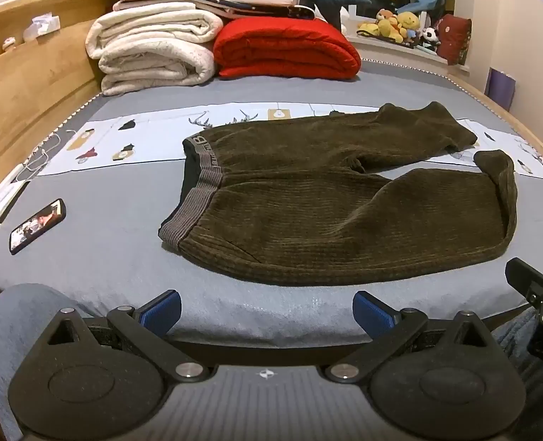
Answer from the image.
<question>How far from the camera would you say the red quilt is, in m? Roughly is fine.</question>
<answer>The camera is 0.82 m from the red quilt.</answer>
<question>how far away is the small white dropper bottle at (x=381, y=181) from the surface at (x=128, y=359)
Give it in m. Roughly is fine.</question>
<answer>I can't find the small white dropper bottle in this picture.</answer>
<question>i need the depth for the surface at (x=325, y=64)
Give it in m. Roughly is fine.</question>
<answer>Depth: 0.86 m.</answer>
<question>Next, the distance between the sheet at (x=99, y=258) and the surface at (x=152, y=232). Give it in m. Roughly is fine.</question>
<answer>Roughly 0.09 m in a straight line.</answer>
